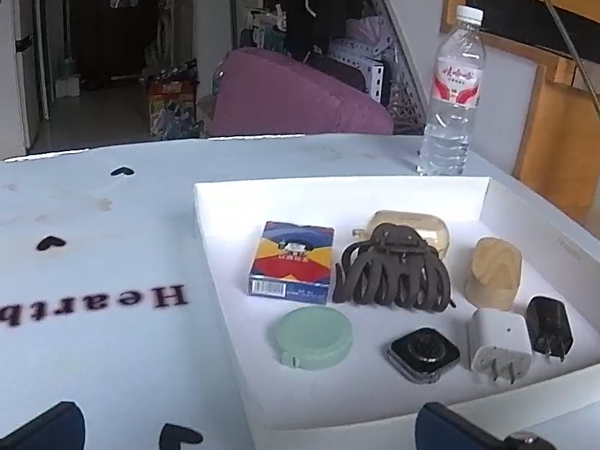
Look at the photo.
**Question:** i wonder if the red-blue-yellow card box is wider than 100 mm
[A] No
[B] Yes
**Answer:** A

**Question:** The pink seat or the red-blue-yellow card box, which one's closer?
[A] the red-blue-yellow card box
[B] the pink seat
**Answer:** A

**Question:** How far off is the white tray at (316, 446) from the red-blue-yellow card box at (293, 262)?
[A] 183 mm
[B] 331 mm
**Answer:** A

